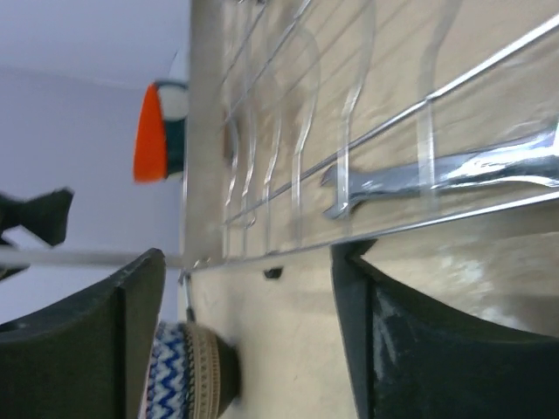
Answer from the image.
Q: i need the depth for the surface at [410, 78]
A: The depth is 18.2 cm.
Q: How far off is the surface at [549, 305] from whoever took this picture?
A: Somewhere near 11.9 cm.
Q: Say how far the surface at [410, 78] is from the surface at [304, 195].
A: About 11.6 cm.
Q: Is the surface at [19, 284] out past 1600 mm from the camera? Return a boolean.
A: false
